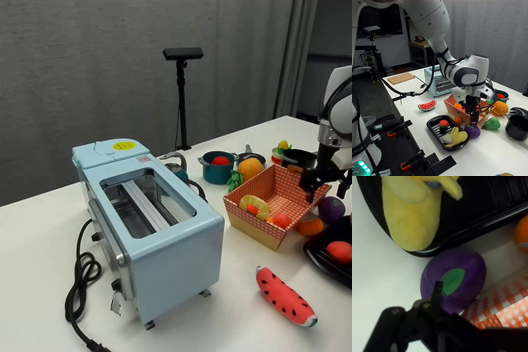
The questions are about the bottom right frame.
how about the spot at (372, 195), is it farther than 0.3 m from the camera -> No
